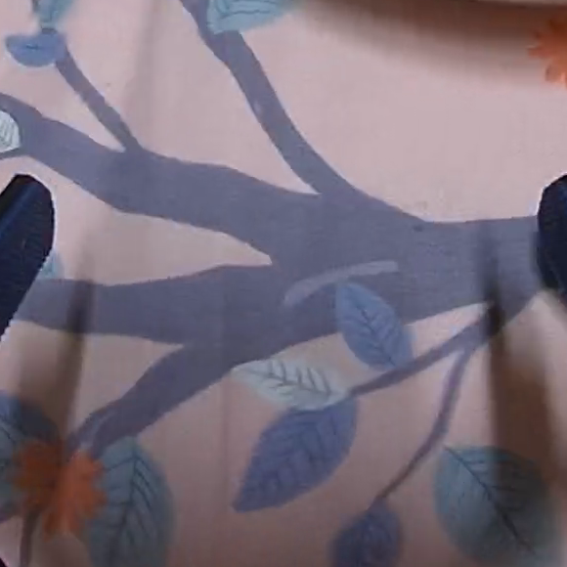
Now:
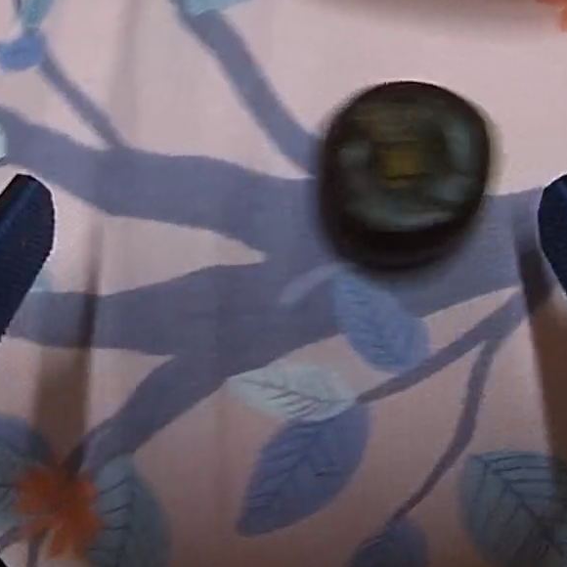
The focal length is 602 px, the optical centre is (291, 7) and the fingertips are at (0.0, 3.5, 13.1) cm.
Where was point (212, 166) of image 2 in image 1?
[227, 175]
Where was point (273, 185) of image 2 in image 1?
[282, 197]
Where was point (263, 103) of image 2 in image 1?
[275, 121]
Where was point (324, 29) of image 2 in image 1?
[334, 60]
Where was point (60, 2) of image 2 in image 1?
[78, 4]
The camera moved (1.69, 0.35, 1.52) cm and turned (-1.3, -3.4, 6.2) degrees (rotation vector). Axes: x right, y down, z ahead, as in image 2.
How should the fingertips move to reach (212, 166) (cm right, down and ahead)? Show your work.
In image 1: (227, 175)
Lens distortion: small
Corrected for the turn = (227, 175) rotated by (1.3, 3.4, -6.2) degrees = (281, 164)
Shift in x = 281 - 212 = 69 px
Pixels from centre = 281 - 291 = -10 px
Depth = (focal length * move right - pixels from centre * move ahead) / shift = (602 * 1.69 - (-10) * 1.52) / 69 = (1017.38 - (-15.2)) / 69 = 1032.58 / 69 = 15.0 cm
Right of the camera = (x - centre x) * depth / focal length = (212 - 291) * 15.0 / 602 = -2.0 cm
Down from the camera = (y - centre y) * depth / focal length = (166 - 7) * 15.0 / 602 = 4.0 cm
From the fingertips = (right, down, depth) - fingertips = (-2.0, 4.0, 15.0) - (0.0, 3.5, 13.1) = (-2.0, 0.5, 1.9) cm
Between the fingers? no
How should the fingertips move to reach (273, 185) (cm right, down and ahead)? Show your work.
In image 1: (282, 197)
Lens distortion: small
Corrected for the turn = (282, 197) rotated by (1.3, 3.4, -6.2) degrees = (337, 180)
Shift in x = 337 - 273 = 64 px
Pixels from centre = 337 - 291 = 46 px
Depth = (focal length * move right - pixels from centre * move ahead) / shift = (602 * 1.69 - 46 * 1.52) / 64 = (1017.38 - 69.92) / 64 = 947.46 / 64 = 14.8 cm
Right of the camera = (x - centre x) * depth / focal length = (273 - 291) * 14.8 / 602 = -0.4 cm
Down from the camera = (y - centre y) * depth / focal length = (185 - 7) * 14.8 / 602 = 4.4 cm
From the fingertips = (right, down, depth) - fingertips = (-0.4, 4.4, 14.8) - (0.0, 3.5, 13.1) = (-0.4, 0.9, 1.7) cm
Between the fingers? maybe
